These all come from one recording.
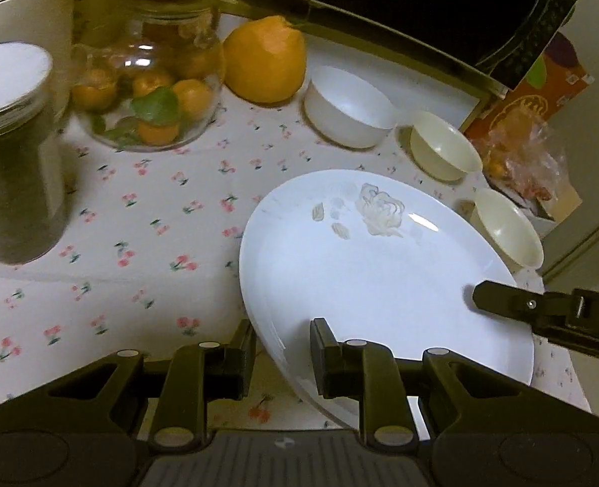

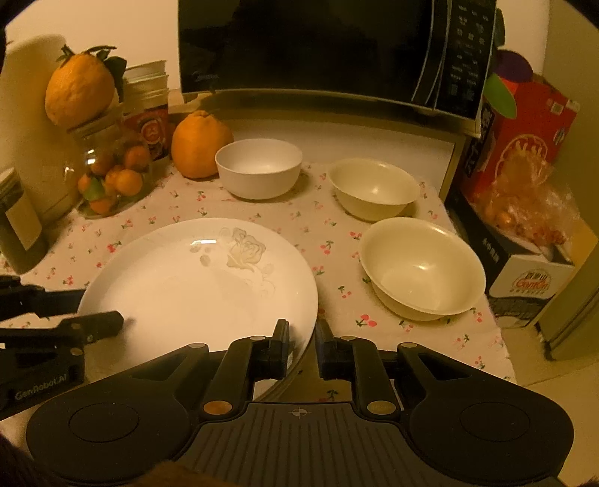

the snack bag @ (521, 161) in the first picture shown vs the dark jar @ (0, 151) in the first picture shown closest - The dark jar.
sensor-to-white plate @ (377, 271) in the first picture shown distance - 198 mm.
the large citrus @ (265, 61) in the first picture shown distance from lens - 333 mm.
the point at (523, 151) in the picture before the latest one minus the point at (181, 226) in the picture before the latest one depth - 414 mm.
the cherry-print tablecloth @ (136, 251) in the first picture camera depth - 226 mm.
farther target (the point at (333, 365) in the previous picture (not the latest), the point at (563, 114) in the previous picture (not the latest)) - The point at (563, 114) in the previous picture (not the latest).
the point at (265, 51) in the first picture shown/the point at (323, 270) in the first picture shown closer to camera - The point at (323, 270) in the first picture shown.
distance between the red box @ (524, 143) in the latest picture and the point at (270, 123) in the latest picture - 513 mm.
